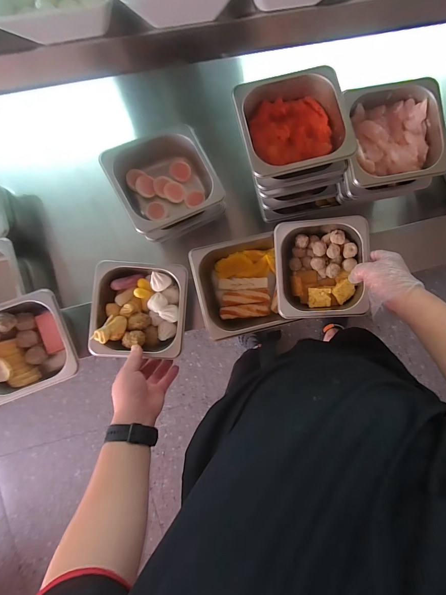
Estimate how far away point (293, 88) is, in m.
0.461
